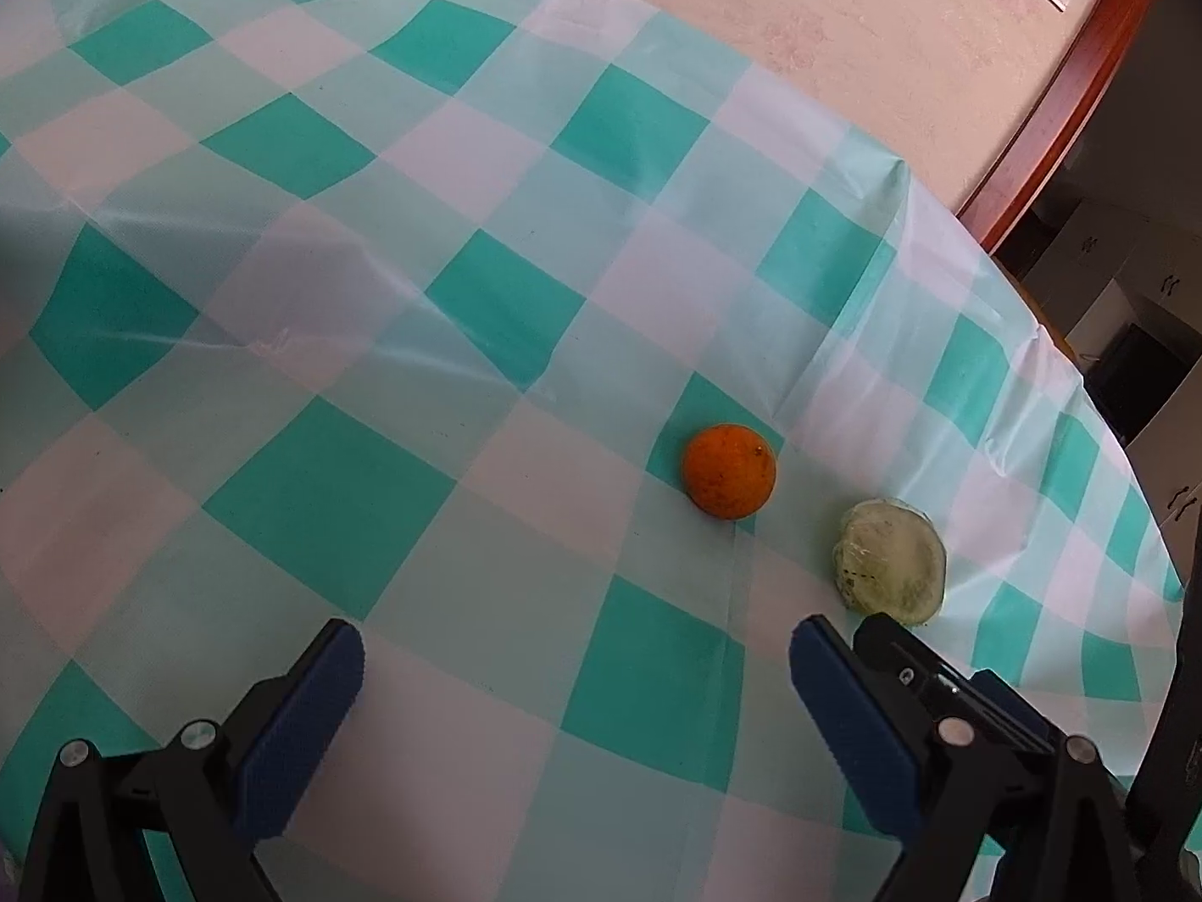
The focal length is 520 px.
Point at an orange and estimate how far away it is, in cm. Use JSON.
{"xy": [729, 469], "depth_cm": 18.9}
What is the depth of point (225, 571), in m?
0.109
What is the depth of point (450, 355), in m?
0.183
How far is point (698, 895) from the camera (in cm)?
10.5
